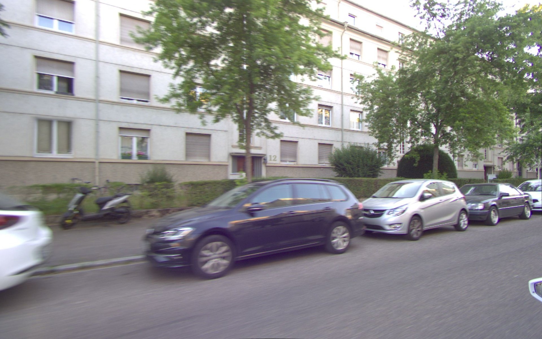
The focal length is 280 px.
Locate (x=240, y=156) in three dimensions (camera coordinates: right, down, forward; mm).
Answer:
(-2282, -1025, 19422)

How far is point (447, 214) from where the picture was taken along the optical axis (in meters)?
7.72

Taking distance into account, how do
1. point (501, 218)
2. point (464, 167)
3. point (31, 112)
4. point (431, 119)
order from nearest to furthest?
1. point (501, 218)
2. point (31, 112)
3. point (431, 119)
4. point (464, 167)

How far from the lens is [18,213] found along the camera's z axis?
3459 mm

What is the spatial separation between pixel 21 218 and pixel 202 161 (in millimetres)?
14104

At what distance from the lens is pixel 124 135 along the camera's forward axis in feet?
52.1

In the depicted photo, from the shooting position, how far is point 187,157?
17.1 metres

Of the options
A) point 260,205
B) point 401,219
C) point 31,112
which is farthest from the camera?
point 31,112

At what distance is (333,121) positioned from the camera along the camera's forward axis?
2311 cm

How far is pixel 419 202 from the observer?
6.98 meters

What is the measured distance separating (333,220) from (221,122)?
13907 millimetres

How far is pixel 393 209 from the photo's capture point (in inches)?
270

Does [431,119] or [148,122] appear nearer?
[148,122]

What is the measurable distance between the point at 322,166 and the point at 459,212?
47.6ft

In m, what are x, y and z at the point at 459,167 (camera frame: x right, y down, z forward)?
(22.43, -0.45, 33.41)

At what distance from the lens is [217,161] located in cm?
1783

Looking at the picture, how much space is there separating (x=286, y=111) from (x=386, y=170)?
60.8 ft

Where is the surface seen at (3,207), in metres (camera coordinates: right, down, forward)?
(-3.14, 0.40, 3.23)

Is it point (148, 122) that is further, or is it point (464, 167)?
point (464, 167)

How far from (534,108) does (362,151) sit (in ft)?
76.4

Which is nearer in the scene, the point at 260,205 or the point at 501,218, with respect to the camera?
the point at 260,205

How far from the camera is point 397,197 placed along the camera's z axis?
7.00 metres

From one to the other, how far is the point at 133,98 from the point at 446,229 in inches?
629
